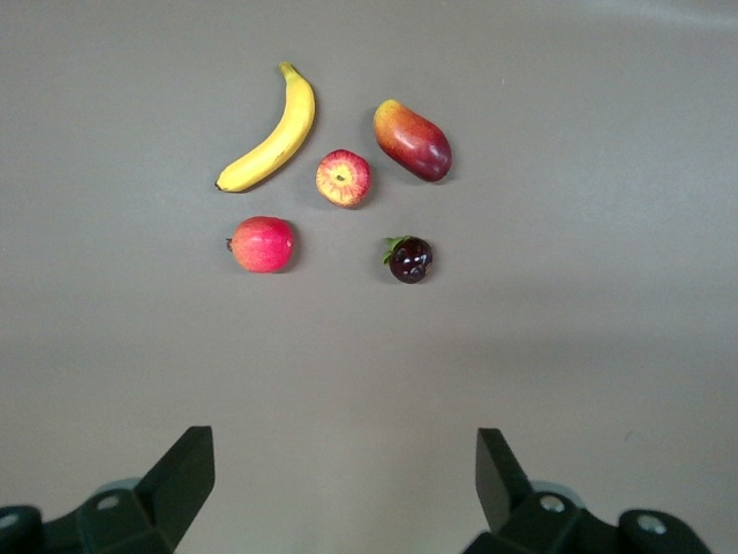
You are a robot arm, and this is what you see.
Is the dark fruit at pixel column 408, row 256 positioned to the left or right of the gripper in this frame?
Going by the photo, right.
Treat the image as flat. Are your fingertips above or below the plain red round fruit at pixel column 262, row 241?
The fingertips appear below the plain red round fruit at pixel column 262, row 241 in the image.
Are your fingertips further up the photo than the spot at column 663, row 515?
Yes.
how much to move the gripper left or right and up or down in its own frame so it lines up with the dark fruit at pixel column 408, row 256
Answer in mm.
Shift 56 millimetres to the right and 58 millimetres up.
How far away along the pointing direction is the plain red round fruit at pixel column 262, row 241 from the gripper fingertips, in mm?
I'd say 411 millimetres.
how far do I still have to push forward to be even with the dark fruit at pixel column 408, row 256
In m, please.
Something like 0.418 metres.
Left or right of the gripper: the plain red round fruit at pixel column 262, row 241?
Left, that's it.
